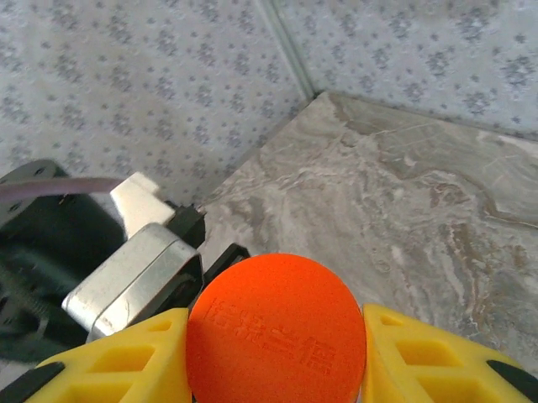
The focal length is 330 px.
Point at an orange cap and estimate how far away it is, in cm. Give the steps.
Position in the image: (277, 335)
Opposite edges: (187, 328), (364, 328)
Size in the image = 364 - 187 = 177 px
True size ≈ 4.3 cm
Distance from the camera = focal length * true size / size in the image = 330 * 4.3 / 177 = 8.0 cm
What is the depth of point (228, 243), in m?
0.631
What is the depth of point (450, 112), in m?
0.573
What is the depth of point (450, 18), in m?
0.453
